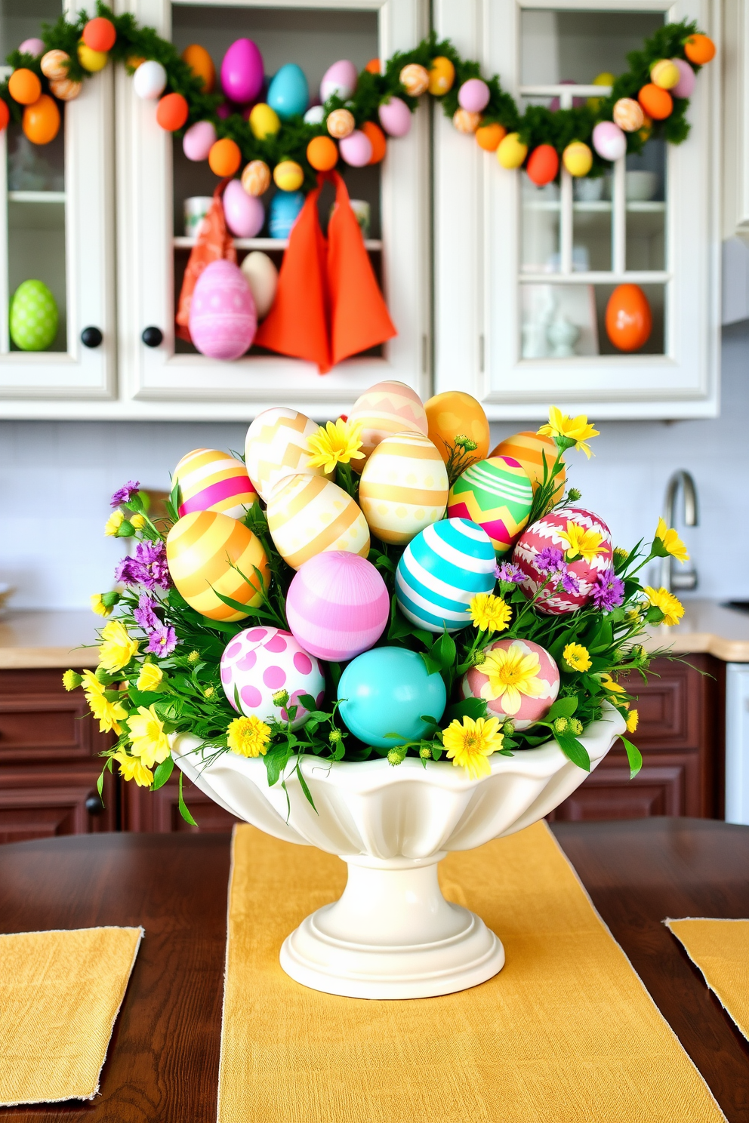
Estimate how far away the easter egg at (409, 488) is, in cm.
65.1
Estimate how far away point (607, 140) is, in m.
1.977
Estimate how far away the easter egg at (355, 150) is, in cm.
191.3
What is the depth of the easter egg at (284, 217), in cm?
197.6
